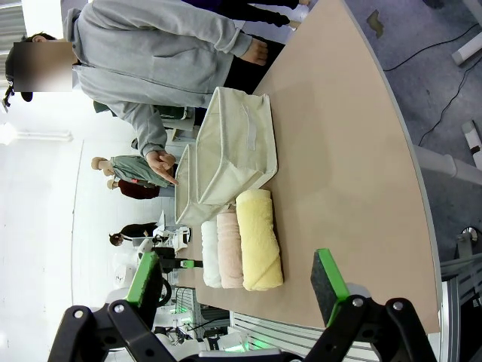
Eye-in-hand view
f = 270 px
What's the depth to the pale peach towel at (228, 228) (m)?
Around 0.720 metres.
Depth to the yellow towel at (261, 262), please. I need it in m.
Around 0.531 metres.
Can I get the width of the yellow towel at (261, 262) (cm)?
Around 7.6 centimetres.
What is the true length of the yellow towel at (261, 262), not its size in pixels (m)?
Around 0.209 metres.
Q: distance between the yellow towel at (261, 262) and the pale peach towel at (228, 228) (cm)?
Around 20.7 centimetres.
